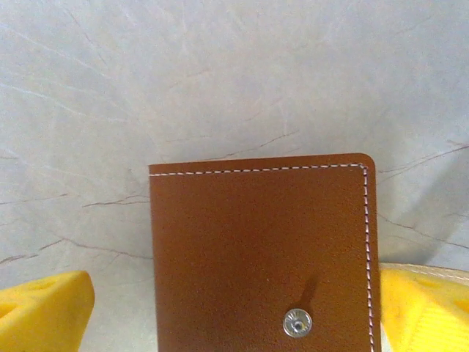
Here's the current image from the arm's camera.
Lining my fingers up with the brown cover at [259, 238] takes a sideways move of 9 millimetres right.
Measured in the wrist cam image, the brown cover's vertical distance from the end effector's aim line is 15 millimetres up.
